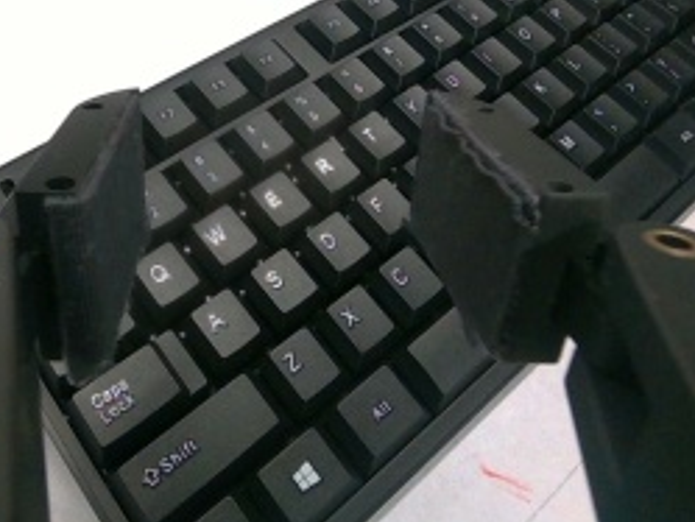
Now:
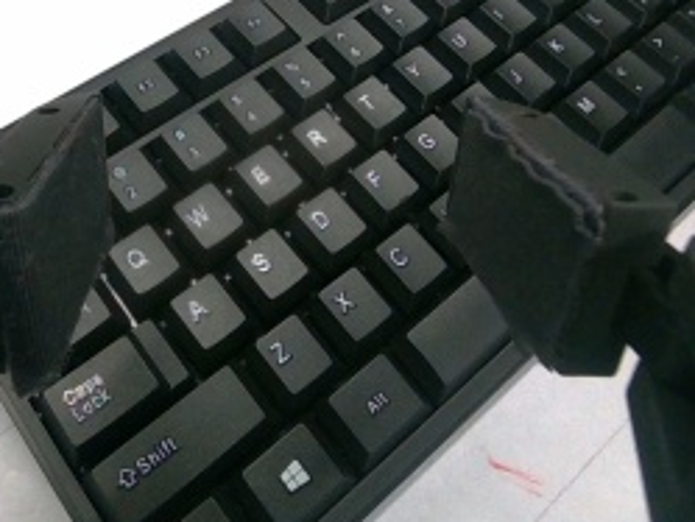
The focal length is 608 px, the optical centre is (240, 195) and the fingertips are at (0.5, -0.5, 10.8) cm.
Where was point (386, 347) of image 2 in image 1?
[389, 359]
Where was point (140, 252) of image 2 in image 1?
[162, 267]
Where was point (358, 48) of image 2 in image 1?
[361, 85]
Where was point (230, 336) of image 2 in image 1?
[246, 346]
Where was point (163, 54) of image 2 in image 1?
[182, 85]
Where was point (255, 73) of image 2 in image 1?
[267, 105]
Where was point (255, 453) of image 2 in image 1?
[269, 455]
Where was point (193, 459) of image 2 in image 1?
[213, 459]
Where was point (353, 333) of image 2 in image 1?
[358, 345]
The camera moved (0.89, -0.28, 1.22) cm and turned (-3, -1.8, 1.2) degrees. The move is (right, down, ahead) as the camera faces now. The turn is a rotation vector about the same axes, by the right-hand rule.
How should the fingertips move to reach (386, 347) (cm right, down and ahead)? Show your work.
Same point in image 1: (389, 359)
Lens distortion: small
Corrected for the turn = (389, 359) rotated by (3, 1.8, -1.2) degrees = (410, 323)
Disparity in x = 410 - 386 = 24 px
Pixels from centre = 410 - 240 = 170 px
Depth = (focal length * move right - pixels from centre * move ahead) / disparity = (608 * 0.89 - 170 * 1.22) / 24 = (541.12 - 207.4) / 24 = 333.72 / 24 = 13.9 cm
Right of the camera = (x - centre x) * depth / focal length = (386 - 240) * 13.9 / 608 = 3.3 cm
Down from the camera = (y - centre y) * depth / focal length = (347 - 195) * 13.9 / 608 = 3.5 cm
Offset = (right, down, depth) - fingertips = (3.3, 3.5, 13.9) - (0.5, -0.5, 10.8) = (2.8, 4.0, 3.1) cm
Between the fingers? no
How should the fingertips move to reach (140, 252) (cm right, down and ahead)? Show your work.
Same point in image 1: (162, 267)
Lens distortion: small
Corrected for the turn = (162, 267) rotated by (3, 1.8, -1.2) degrees = (183, 236)
Disparity in x = 183 - 140 = 43 px
Pixels from centre = 183 - 240 = -57 px
Depth = (focal length * move right - pixels from centre * move ahead) / disparity = (608 * 0.89 - (-57) * 1.22) / 43 = (541.12 - (-69.54)) / 43 = 610.66 / 43 = 14.2 cm
Right of the camera = (x - centre x) * depth / focal length = (140 - 240) * 14.2 / 608 = -2.3 cm
Down from the camera = (y - centre y) * depth / focal length = (252 - 195) * 14.2 / 608 = 1.3 cm
Offset = (right, down, depth) - fingertips = (-2.3, 1.3, 14.2) - (0.5, -0.5, 10.8) = (-2.8, 1.8, 3.4) cm
Between the fingers? no
